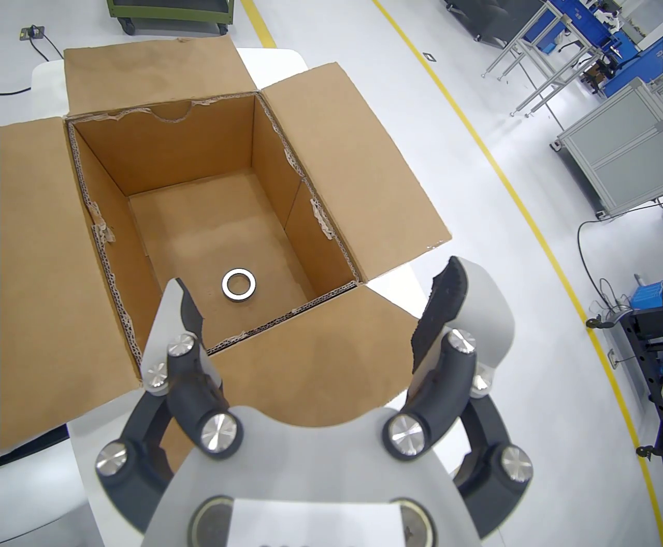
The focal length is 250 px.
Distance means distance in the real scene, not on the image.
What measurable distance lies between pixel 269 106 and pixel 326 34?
7.013 ft

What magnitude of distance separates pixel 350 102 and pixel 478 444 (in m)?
0.38

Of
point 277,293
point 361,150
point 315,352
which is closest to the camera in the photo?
point 315,352

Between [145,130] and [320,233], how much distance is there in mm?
262

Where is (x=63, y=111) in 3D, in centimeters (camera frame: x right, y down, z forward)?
(-45.4, -26.4, 39.0)

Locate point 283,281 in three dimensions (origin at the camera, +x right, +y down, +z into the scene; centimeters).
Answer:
(-6.8, 3.1, 41.5)

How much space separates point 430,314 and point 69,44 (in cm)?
187.1

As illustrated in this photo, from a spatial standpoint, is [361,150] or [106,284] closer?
[106,284]

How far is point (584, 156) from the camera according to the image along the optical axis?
2.12 m

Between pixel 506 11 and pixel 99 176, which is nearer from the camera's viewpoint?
pixel 99 176

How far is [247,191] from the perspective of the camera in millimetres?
449

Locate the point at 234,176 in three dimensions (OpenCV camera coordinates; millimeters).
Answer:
(-162, -157, 452)

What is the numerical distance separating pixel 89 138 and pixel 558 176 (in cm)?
318.6

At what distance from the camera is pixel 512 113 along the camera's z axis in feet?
7.56

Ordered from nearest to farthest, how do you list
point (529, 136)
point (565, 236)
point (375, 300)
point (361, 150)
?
point (375, 300), point (361, 150), point (565, 236), point (529, 136)

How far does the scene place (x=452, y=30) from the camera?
104.98 inches

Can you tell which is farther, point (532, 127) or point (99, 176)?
point (532, 127)

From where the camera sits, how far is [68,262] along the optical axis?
0.21m

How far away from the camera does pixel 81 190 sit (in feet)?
0.77

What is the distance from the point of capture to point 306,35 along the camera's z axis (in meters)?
1.73

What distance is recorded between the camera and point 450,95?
205.7cm

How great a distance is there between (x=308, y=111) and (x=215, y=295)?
297 millimetres

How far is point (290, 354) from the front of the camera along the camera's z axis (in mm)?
210
